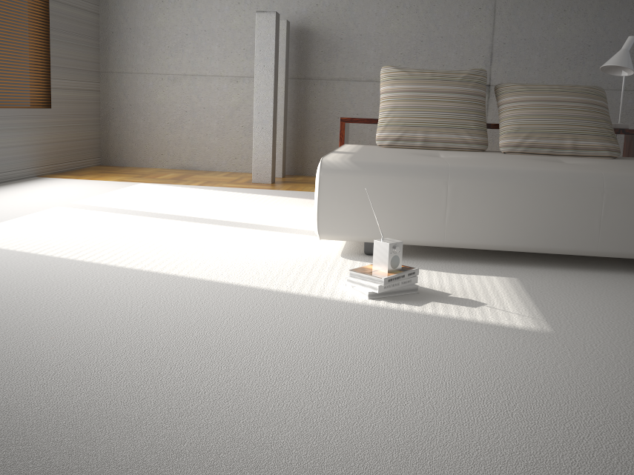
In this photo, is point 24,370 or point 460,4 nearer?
point 24,370

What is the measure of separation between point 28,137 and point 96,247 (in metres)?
3.30

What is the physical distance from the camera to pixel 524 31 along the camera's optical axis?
6870 mm

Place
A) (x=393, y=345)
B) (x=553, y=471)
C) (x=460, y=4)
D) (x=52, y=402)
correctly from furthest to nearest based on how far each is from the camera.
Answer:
(x=460, y=4) → (x=393, y=345) → (x=52, y=402) → (x=553, y=471)

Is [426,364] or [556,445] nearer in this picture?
[556,445]

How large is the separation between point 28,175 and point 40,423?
521cm

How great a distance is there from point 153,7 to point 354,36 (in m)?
2.32

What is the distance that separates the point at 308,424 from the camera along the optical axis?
1.68 m

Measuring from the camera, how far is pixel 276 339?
2263 mm

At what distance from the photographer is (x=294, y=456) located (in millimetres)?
1524

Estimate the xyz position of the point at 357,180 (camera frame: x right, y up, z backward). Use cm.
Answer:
(21, 30, -341)

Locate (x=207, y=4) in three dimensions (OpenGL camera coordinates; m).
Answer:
(-1.23, 2.62, -7.25)

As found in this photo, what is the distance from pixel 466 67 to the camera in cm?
702

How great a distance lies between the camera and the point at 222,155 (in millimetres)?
7558

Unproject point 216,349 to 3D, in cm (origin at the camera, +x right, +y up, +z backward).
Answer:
(-32, -36, -215)

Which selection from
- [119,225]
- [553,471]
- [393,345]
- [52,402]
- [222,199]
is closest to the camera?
[553,471]

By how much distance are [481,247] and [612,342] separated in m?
1.13

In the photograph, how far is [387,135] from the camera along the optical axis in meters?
4.60

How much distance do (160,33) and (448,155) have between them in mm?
4497

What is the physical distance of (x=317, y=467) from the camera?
148cm

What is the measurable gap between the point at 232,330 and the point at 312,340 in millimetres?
293

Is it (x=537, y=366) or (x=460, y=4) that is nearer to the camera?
(x=537, y=366)

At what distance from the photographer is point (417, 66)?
7082mm
